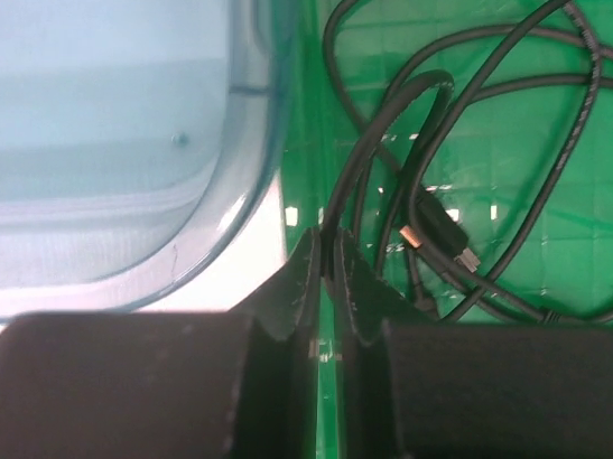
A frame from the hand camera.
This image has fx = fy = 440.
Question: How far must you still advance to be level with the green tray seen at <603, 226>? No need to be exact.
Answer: About 0.05m.

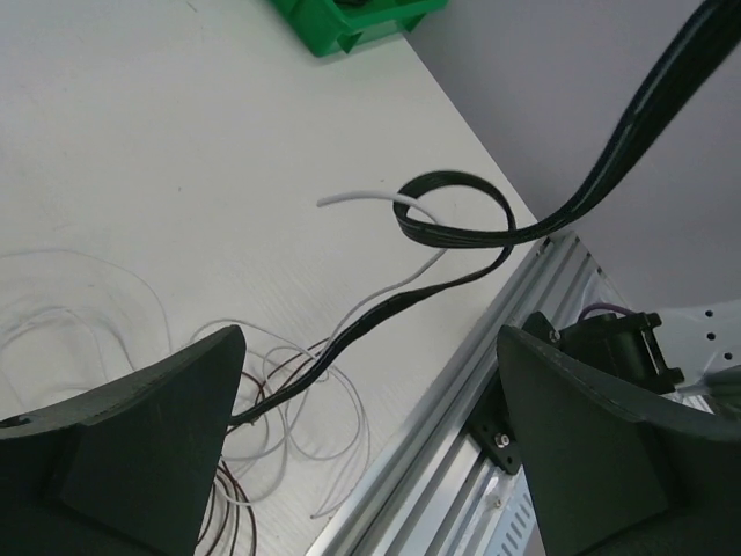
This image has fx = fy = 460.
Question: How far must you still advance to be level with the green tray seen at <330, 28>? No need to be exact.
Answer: About 0.41m.

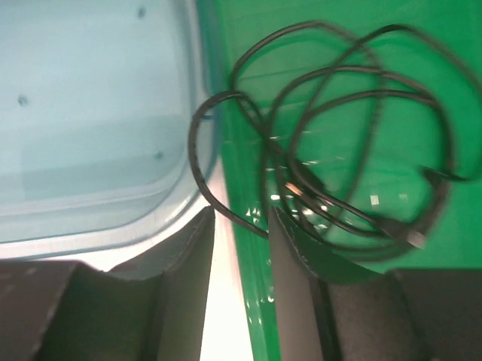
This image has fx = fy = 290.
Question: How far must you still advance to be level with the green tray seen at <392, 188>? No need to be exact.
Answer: About 0.08m.

